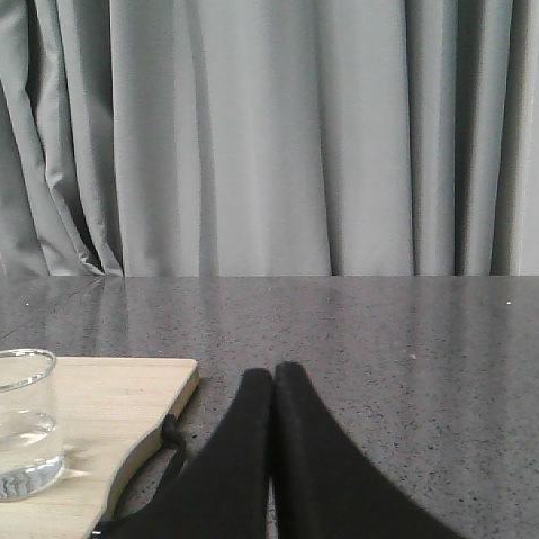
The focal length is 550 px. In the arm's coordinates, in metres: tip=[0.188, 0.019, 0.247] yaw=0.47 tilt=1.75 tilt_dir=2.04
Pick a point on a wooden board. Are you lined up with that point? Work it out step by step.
Wooden board: pixel (113, 398)
Spot straight below the gripper: below the image
Offset right in the image ~ -0.116 m
Offset up in the image ~ 0.243 m
Image right, in the arm's axes = (cos(yaw), sin(yaw)) = (cos(0.47), sin(0.47)) = (0.892, 0.453)
Image up, in the arm's axes = (-sin(yaw), cos(yaw)) = (-0.453, 0.892)
Move = offset right * image right + offset up * image up = -0.116 * (0.892, 0.453) + 0.243 * (-0.453, 0.892) = (-0.214, 0.164) m
Goal = tip + move = (0.188, 0.019) + (-0.214, 0.164) = (-0.026, 0.183) m
Distance to move = sqrt((-0.214)**2 + 0.164**2) = 0.270 m
Lined up (within 0.02 m)? 0.270 >= 0.02, so no
